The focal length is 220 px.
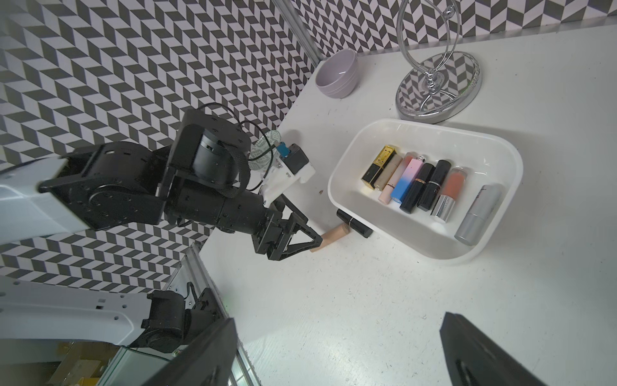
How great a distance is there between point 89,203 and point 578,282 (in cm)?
49.0

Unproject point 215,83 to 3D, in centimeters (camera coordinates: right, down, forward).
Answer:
(-30.6, -30.8, 59.5)

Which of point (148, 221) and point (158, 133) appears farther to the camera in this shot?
point (158, 133)

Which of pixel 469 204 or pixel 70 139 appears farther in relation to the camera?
pixel 70 139

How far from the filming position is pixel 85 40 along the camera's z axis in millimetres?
425

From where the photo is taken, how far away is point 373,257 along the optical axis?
0.344 metres

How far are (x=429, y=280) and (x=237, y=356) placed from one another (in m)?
0.367

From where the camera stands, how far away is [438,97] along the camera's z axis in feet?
1.256

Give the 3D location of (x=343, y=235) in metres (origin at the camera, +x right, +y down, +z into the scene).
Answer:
(0.032, 0.056, 0.385)

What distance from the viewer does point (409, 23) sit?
19.04 inches

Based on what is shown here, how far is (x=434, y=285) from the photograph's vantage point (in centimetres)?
28.6

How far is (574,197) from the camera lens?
24.7 centimetres

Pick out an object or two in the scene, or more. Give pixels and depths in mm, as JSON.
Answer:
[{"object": "box we count eight tubes", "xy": [443, 237], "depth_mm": 301}]

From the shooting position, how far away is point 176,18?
0.498 m

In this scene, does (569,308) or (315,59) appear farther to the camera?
(315,59)

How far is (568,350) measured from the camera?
8.03 inches

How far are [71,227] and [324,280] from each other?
31.6 cm

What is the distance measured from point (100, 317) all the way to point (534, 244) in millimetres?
599
